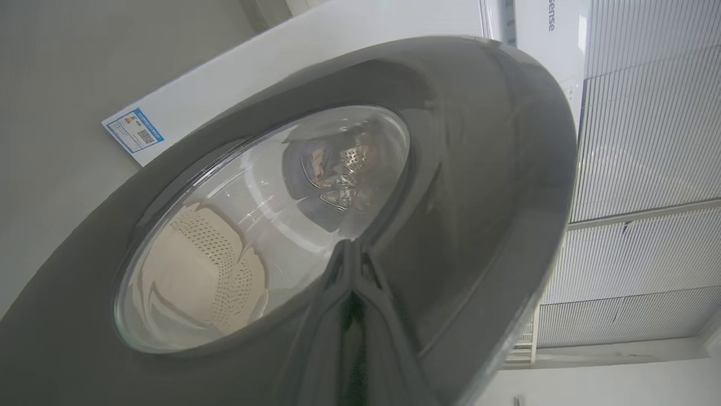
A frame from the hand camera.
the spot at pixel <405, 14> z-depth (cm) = 33.1
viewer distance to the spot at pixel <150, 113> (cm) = 47.9
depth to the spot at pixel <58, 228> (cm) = 43.4
